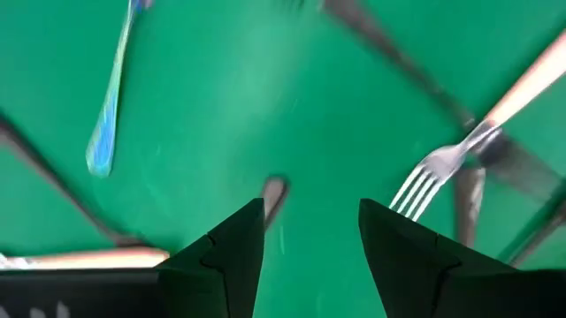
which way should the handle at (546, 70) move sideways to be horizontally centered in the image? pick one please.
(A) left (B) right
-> A
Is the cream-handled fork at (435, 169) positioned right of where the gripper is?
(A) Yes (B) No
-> A
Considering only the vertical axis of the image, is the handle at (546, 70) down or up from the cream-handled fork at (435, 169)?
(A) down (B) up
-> B
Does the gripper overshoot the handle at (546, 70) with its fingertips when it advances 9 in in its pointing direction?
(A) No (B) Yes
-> B
